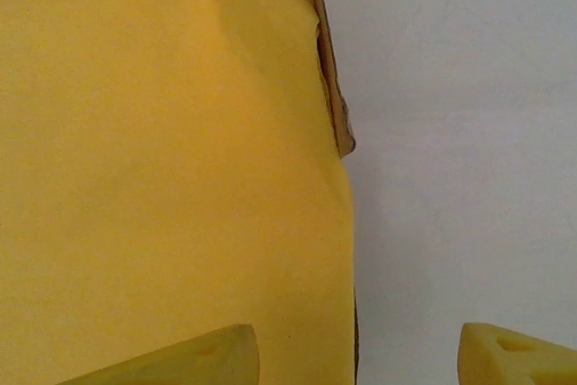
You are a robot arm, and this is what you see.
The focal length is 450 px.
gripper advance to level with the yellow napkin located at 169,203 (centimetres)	4.5
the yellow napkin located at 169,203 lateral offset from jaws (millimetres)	55 to the left
